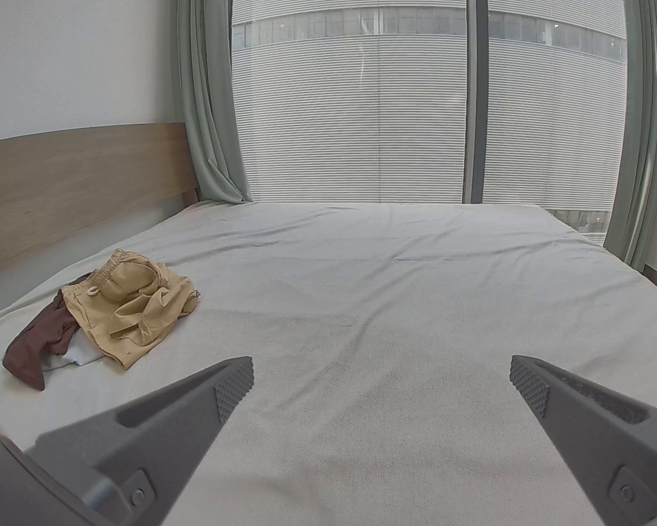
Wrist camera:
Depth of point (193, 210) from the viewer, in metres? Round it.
1.46
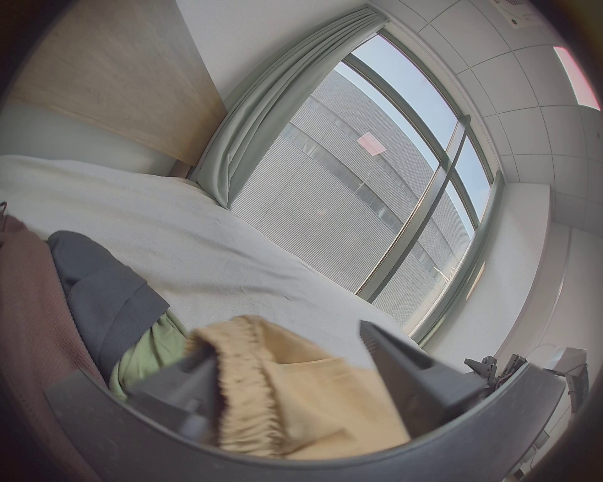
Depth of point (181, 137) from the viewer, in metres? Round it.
0.57
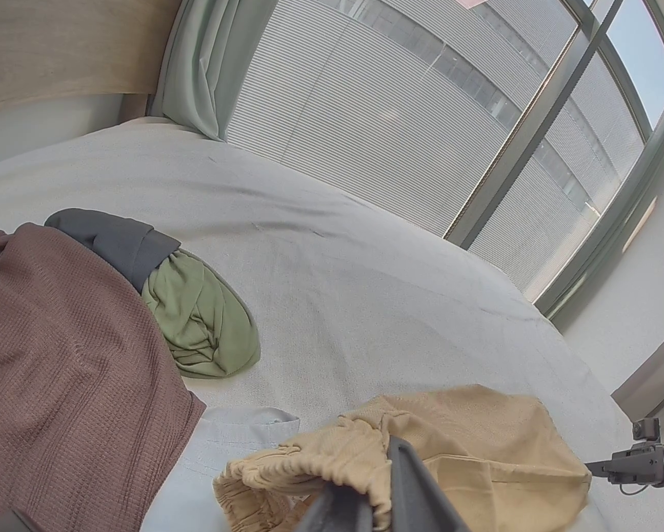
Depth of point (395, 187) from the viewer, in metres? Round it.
1.30
